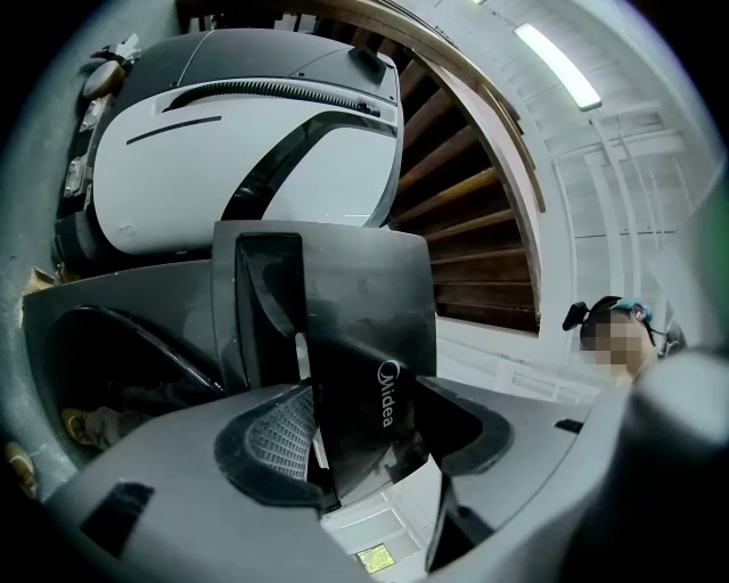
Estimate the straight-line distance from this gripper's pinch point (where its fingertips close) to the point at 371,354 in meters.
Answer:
0.023

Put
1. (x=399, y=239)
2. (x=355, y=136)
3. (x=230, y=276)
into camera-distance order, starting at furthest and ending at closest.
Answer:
(x=355, y=136) → (x=399, y=239) → (x=230, y=276)

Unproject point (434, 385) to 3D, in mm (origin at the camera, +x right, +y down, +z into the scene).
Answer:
(38, 49, 81)

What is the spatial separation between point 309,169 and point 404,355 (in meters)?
0.406

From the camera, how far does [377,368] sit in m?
0.095

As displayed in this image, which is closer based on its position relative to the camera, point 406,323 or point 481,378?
point 406,323

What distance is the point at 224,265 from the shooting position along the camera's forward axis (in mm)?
81

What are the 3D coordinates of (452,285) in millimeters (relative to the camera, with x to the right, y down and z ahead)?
(979, -80, 1738)

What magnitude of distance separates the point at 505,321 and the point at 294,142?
1.887 m

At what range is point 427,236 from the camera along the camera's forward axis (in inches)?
57.69

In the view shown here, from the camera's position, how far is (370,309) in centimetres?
9.7

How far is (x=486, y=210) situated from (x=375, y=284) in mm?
1273

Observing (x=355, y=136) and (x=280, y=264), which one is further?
(x=355, y=136)

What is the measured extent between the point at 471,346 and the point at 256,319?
1954 millimetres

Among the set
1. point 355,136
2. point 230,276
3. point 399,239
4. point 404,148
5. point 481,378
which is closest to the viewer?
point 230,276

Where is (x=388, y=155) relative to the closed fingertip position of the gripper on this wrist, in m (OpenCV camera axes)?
(0.061, -0.409, 0.264)

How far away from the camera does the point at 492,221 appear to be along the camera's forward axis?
97.7 cm

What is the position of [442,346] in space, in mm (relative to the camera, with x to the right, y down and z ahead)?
(1040, 703, 2061)

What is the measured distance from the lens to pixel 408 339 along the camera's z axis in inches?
4.03

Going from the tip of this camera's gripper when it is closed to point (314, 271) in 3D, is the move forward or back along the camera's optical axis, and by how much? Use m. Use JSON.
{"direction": "back", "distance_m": 0.020}

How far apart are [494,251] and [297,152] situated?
132.9cm

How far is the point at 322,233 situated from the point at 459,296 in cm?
189.0

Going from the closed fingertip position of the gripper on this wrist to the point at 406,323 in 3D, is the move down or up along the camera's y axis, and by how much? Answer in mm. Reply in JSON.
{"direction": "up", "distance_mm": 34}

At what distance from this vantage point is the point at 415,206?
4.400 feet

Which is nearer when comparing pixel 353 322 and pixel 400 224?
pixel 353 322

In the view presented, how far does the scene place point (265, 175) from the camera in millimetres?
288

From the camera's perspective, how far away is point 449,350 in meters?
1.962
